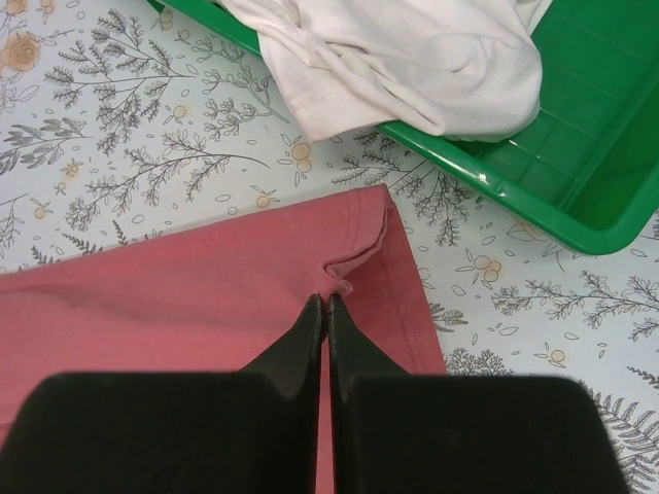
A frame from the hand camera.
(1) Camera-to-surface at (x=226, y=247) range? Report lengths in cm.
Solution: 26.2 cm
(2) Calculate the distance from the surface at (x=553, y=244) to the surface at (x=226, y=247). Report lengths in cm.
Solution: 20.4 cm
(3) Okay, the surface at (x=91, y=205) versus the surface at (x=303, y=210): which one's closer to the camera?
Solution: the surface at (x=303, y=210)
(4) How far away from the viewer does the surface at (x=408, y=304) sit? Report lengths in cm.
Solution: 25.1 cm
